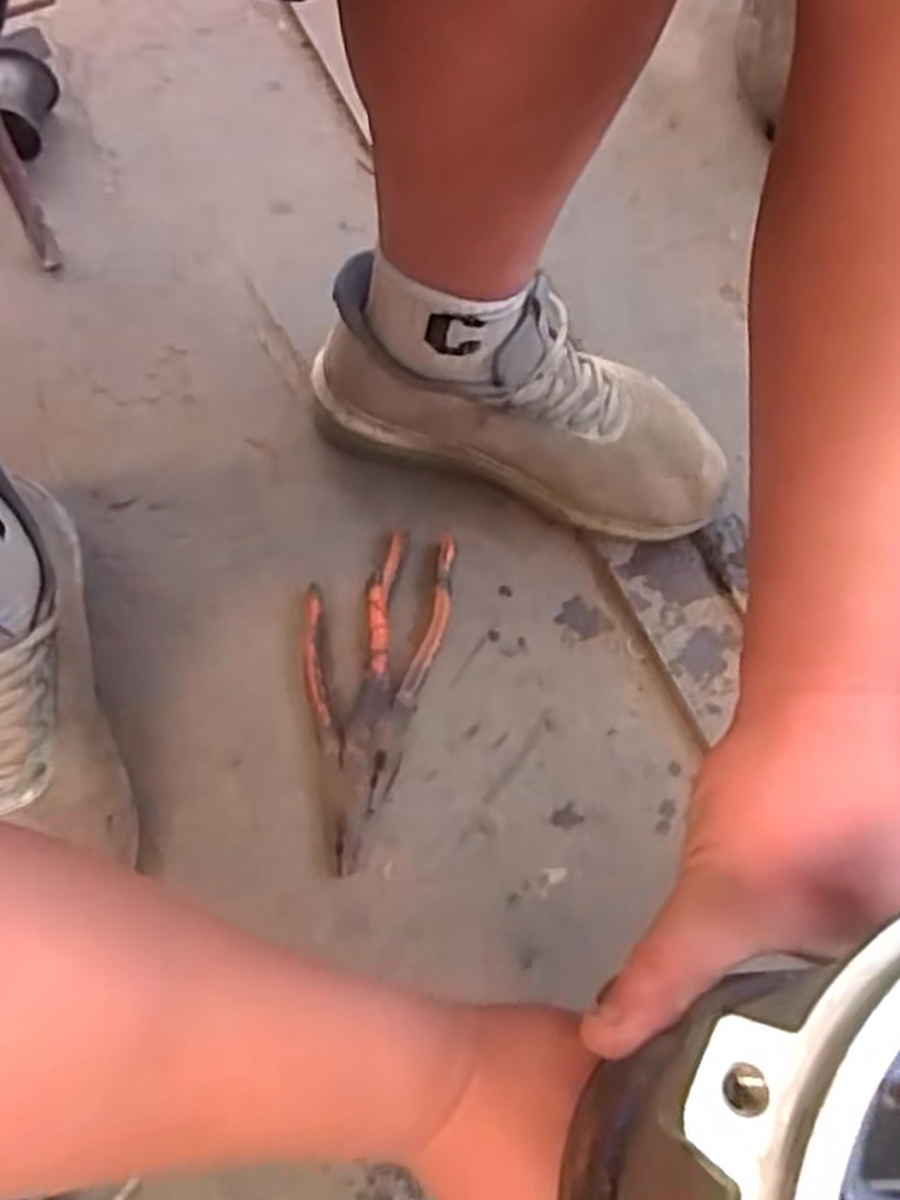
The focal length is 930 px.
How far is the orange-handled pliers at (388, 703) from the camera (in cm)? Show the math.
Opposite edges: (386, 543), (352, 873)
Physical size parallel to the image plane ≈ 21.4 cm
Size in pixels = √((386 − 352)² + (873 − 543)²) = 332 px
Distance from the camera = focal length × physical size ÷ size in pixels = 930 × 21.4 ÷ 332 = 59.9 cm
